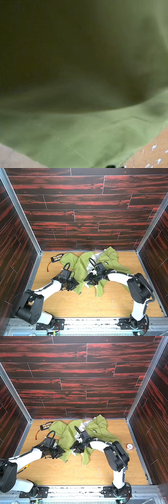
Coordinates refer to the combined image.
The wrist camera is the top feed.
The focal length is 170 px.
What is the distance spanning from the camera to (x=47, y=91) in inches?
4.29

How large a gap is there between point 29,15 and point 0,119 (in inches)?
2.11

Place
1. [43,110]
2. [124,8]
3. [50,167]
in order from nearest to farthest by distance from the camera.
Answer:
[124,8] → [43,110] → [50,167]

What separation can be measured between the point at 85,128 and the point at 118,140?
3.3 cm

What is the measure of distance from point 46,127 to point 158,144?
114 millimetres

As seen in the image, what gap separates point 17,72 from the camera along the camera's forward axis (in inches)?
4.09

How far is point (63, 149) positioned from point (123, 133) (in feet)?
0.147

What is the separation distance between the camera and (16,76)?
0.104 meters

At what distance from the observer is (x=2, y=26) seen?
9.6 cm

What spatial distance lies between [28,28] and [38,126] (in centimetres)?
5.5

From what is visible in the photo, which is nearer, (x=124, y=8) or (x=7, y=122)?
(x=124, y=8)

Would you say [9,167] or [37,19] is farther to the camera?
[9,167]

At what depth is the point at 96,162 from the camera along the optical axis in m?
0.149

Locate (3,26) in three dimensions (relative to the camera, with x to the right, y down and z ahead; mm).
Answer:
(-34, -25, 96)

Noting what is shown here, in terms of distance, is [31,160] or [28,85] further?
[31,160]

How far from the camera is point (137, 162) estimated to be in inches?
6.67

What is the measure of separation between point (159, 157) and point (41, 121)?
13.5 cm

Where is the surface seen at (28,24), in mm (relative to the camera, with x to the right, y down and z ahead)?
(-25, -27, 98)

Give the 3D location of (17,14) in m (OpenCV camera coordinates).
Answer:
(-0.029, -0.031, 0.095)

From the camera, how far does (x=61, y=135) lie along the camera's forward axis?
0.129 m

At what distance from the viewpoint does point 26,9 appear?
0.313ft

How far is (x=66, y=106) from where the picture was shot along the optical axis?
4.50 inches

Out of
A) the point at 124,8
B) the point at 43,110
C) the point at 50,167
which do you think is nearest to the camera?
the point at 124,8
